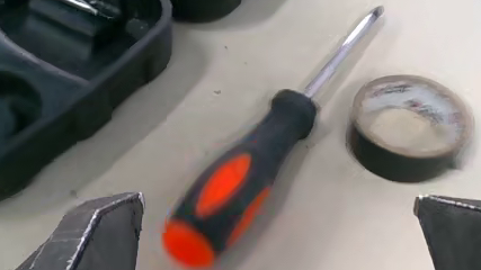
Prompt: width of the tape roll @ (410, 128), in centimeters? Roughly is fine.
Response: 5cm

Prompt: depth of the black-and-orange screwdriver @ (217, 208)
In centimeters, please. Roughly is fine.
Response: 16cm

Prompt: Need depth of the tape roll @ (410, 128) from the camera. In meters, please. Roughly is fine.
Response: 0.20m

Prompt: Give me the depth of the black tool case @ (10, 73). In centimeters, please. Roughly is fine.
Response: 19cm

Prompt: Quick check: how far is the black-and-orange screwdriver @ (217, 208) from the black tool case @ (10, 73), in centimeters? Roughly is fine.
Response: 11cm

